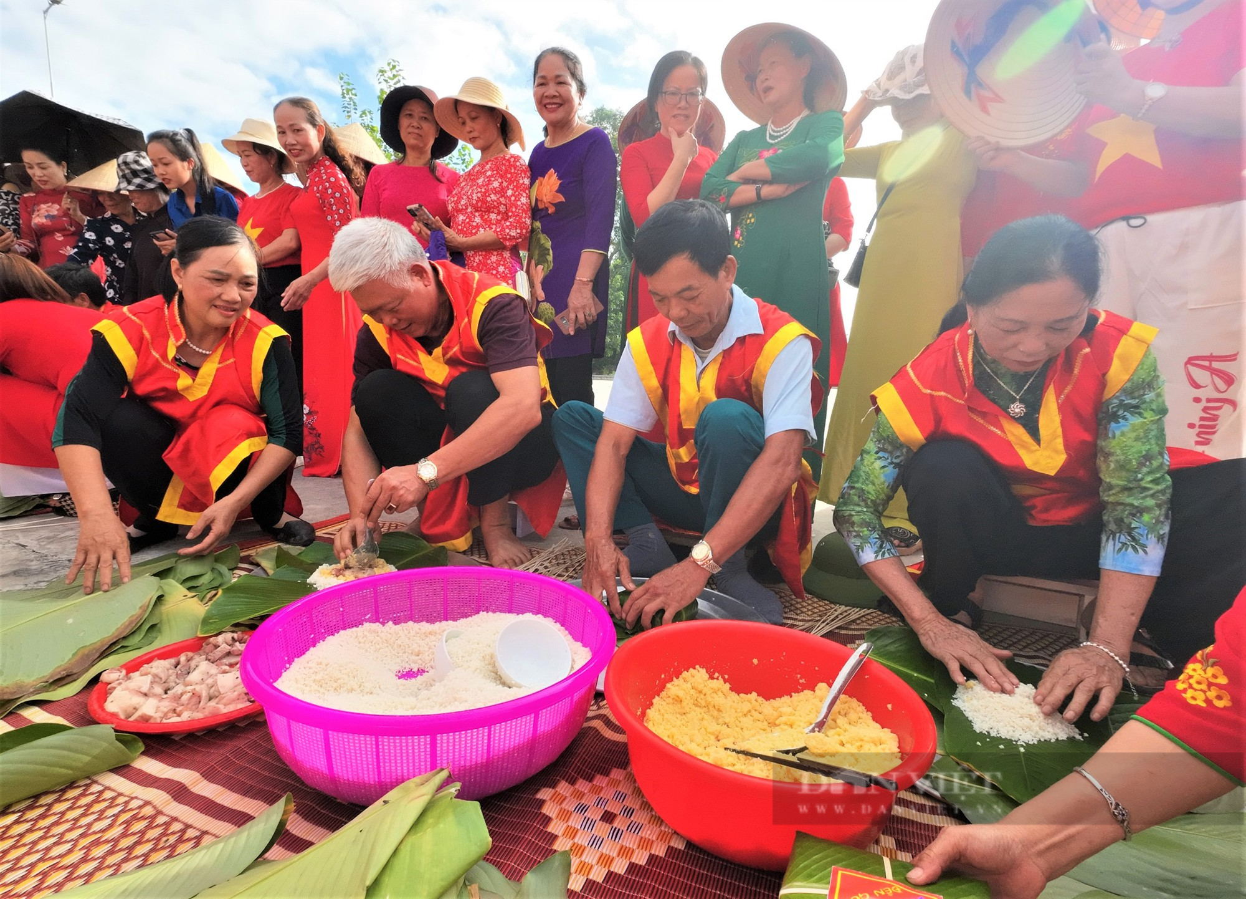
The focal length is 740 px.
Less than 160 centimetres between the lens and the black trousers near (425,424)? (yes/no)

no

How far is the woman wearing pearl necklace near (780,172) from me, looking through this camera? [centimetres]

199.1 centimetres

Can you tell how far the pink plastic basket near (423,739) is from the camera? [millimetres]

1022 millimetres

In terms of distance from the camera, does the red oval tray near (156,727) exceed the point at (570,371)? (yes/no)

no

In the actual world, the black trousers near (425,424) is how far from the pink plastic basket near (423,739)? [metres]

1.259 metres

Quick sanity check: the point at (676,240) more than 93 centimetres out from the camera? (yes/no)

yes

